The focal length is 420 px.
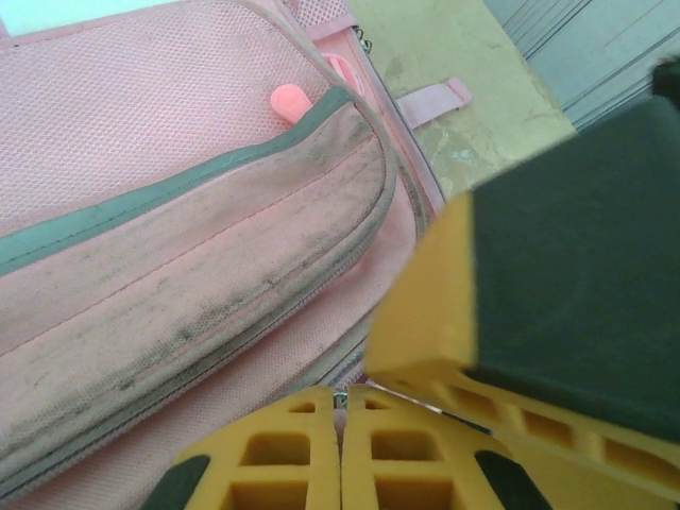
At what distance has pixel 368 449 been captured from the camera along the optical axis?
0.215 ft

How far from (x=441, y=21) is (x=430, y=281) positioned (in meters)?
0.386

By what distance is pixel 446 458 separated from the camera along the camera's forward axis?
0.062 metres

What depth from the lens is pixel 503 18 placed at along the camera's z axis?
47.3cm

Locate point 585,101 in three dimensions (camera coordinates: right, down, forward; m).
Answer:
(0.276, -0.166, 0.451)

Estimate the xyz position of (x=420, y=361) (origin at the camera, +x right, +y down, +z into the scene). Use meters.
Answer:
(0.013, 0.017, 0.063)

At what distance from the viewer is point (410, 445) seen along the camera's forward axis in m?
0.073

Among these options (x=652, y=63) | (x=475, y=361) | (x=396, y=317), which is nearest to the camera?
(x=475, y=361)

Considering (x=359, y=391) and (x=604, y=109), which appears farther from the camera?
(x=604, y=109)

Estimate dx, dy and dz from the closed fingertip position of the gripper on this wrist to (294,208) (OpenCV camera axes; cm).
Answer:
(-1.7, -5.2, 7.4)

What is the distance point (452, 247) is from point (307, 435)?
0.040m

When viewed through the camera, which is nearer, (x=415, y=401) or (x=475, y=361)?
(x=475, y=361)

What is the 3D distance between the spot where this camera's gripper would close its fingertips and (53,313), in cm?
9.6

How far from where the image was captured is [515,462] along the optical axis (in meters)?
0.060

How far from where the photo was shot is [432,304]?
6.5 centimetres

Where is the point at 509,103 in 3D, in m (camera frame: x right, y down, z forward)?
(0.160, -0.137, 0.379)

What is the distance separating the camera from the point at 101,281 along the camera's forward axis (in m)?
0.136

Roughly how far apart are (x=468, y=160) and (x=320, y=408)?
0.297 metres

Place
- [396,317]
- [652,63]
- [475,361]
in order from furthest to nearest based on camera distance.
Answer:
[652,63] > [396,317] > [475,361]

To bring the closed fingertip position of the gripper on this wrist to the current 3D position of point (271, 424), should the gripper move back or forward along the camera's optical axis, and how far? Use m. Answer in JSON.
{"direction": "back", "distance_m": 0.020}

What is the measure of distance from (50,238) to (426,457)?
0.134 metres

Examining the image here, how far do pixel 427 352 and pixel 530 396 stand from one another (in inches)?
0.59

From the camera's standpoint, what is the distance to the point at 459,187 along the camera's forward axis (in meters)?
0.322

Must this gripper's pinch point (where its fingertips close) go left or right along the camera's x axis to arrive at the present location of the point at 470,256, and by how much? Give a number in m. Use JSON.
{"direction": "right", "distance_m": 0.020}

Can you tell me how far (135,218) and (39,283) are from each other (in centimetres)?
3.5

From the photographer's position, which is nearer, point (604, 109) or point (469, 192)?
point (469, 192)

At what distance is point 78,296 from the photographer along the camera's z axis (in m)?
0.132
